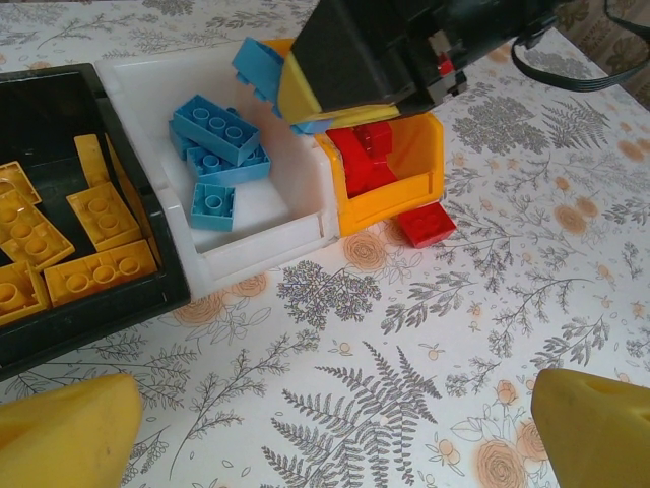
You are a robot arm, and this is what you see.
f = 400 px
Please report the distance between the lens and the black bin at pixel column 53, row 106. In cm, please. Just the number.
28.1

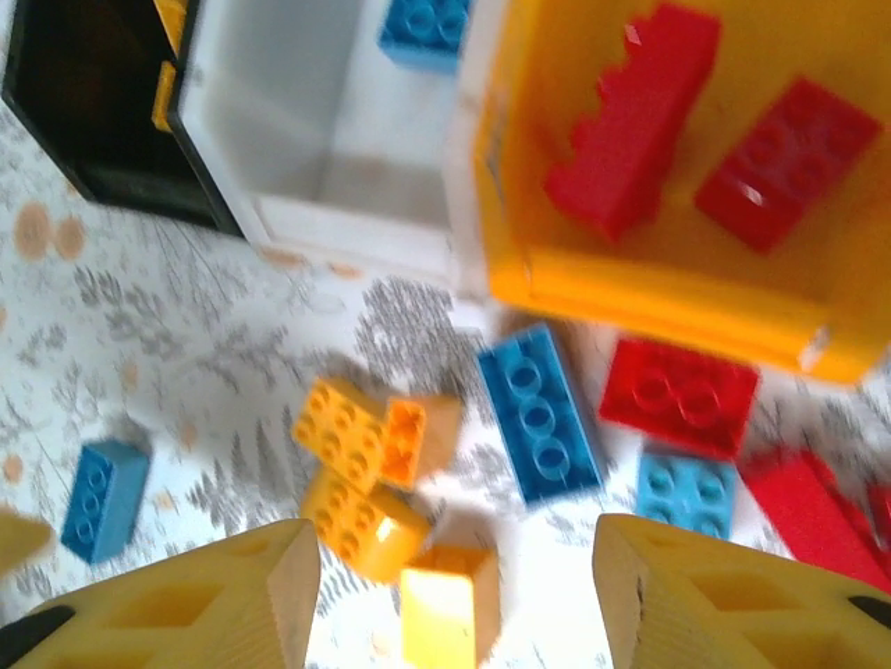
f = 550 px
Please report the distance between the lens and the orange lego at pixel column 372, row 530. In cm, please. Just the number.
23.7

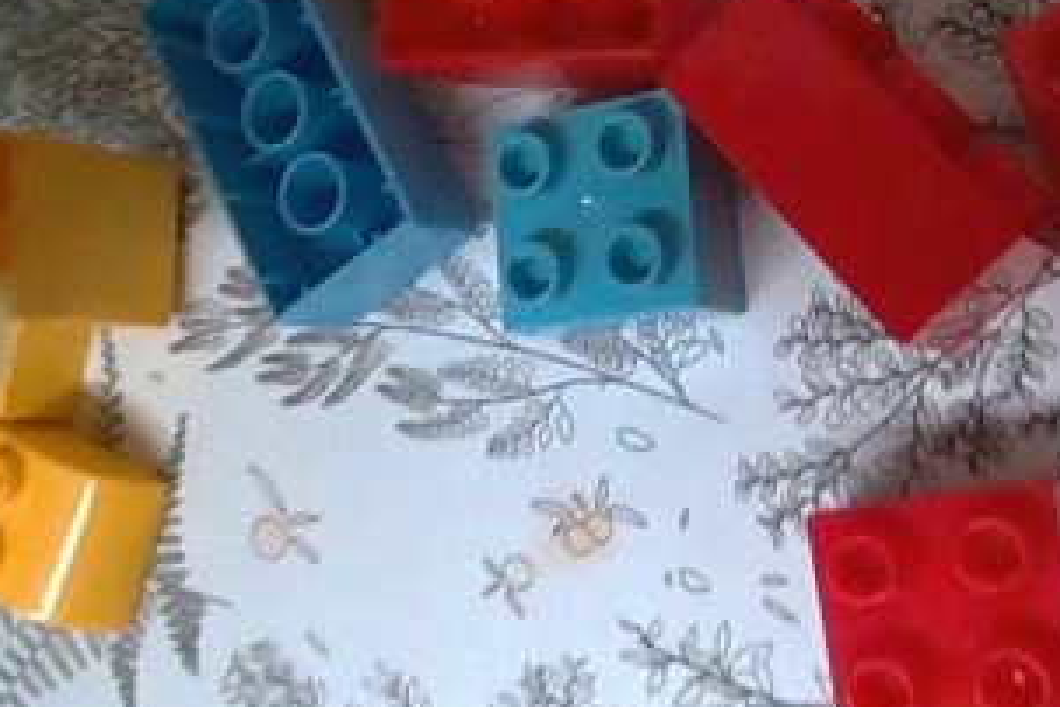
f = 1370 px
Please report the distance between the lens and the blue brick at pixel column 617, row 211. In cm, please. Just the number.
19.5

